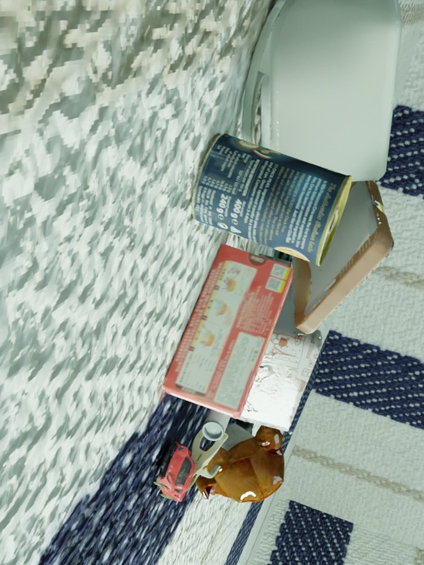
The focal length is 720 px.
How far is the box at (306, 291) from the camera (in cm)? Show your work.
Edges: (378, 186), (242, 425)
True size ≈ 30.3 cm
Apparent size = sqrt((378 - 242)^2 + (425 - 186)^2) = 275 px
Distance from the camera = focal length * true size / apparent size = 720 * 30.3 / 275 = 79.3 cm
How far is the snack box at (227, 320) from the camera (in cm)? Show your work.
Edges: (257, 254), (199, 404)
True size ≈ 15.2 cm
Apparent size = sqrt((257 - 199)^2 + (404 - 254)^2) = 161 px
Distance from the camera = focal length * true size / apparent size = 720 * 15.2 / 161 = 68.0 cm
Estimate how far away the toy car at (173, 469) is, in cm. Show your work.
Edges: (189, 449), (165, 497)
True size ≈ 5.8 cm
Apparent size = sqrt((189 - 165)^2 + (497 - 449)^2) = 54 px
Distance from the camera = focal length * true size / apparent size = 720 * 5.8 / 54 = 77.3 cm
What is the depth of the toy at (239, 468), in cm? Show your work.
Edges: (195, 484), (283, 435)
True size ≈ 14.5 cm
Apparent size = sqrt((283 - 195)^2 + (484 - 435)^2) = 101 px
Distance from the camera = focal length * true size / apparent size = 720 * 14.5 / 101 = 103.4 cm
